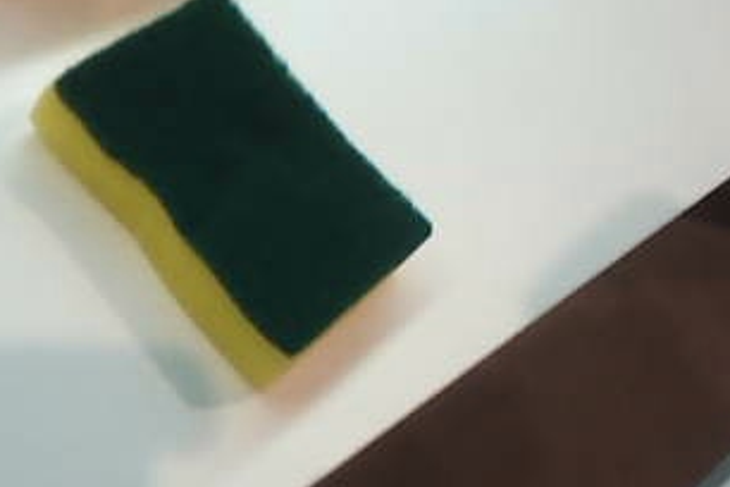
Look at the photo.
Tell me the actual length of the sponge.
9.9 cm
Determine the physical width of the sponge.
6.9 cm
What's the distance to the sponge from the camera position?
30.8 cm
